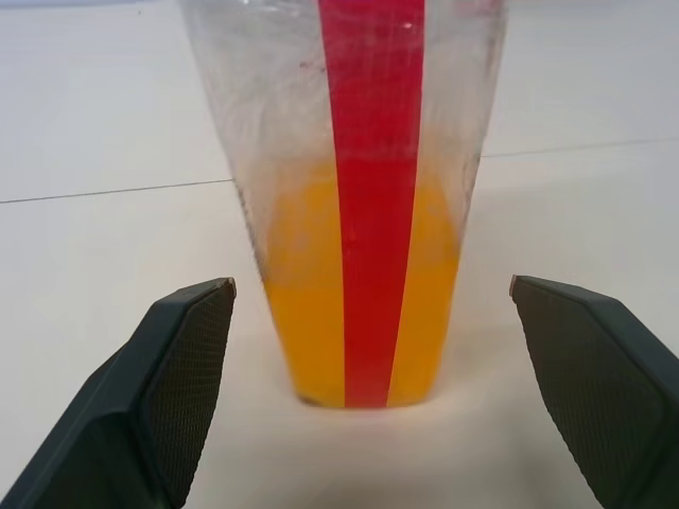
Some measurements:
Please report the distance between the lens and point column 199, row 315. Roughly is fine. 8 centimeters.
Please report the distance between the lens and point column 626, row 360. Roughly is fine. 6 centimeters.
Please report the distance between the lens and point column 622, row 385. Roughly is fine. 6 centimeters.
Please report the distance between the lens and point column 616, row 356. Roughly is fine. 7 centimeters.
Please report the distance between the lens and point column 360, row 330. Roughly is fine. 10 centimeters.
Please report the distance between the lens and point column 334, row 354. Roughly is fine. 10 centimeters.
